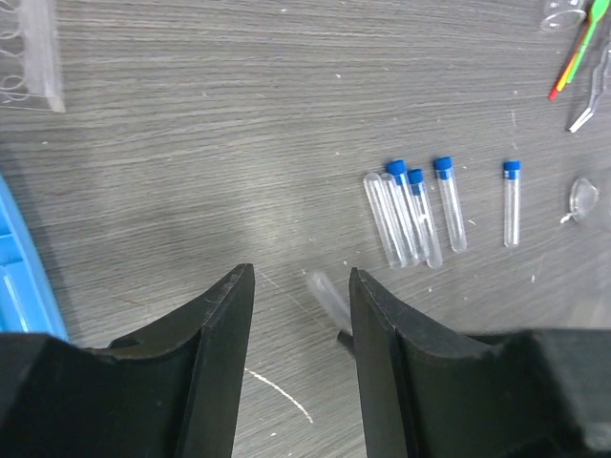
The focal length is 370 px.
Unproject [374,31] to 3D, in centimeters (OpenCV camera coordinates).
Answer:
(5.0, -14.5, 27.0)

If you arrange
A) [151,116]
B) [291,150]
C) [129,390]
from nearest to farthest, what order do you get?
[129,390] < [151,116] < [291,150]

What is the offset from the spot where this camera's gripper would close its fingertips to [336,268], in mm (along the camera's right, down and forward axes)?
(24, 10, 120)

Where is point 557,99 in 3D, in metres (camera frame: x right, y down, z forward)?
(0.268, -0.140, 0.395)

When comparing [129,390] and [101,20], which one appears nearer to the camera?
[129,390]

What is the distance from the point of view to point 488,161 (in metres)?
0.346

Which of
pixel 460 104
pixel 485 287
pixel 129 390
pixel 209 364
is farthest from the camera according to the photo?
pixel 485 287

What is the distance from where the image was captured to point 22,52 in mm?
171

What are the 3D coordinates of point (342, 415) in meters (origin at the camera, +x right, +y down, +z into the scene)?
(0.028, 0.141, 0.283)

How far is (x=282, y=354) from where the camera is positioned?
25.3cm

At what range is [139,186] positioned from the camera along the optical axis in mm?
201

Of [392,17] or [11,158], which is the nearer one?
[11,158]

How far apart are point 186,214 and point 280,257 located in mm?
66

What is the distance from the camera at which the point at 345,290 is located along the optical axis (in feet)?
0.903

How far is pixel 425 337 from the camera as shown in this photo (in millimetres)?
78

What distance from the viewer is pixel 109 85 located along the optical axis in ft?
0.624

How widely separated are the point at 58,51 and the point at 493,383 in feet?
0.727

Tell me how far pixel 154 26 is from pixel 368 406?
0.687ft

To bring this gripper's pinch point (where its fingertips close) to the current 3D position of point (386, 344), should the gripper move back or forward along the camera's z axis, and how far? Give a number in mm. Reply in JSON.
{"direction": "back", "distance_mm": 70}

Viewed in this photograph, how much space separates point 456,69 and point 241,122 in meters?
0.203

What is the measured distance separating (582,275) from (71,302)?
53.0cm

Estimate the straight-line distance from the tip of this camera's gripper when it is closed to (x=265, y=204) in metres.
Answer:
0.098

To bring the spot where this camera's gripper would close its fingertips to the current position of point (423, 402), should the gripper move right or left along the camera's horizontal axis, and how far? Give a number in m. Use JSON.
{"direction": "right", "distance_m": 0.021}

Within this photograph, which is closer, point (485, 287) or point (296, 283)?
point (296, 283)

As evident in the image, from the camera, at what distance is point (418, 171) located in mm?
286

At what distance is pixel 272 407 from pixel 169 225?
14.1cm

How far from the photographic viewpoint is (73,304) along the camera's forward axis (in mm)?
190
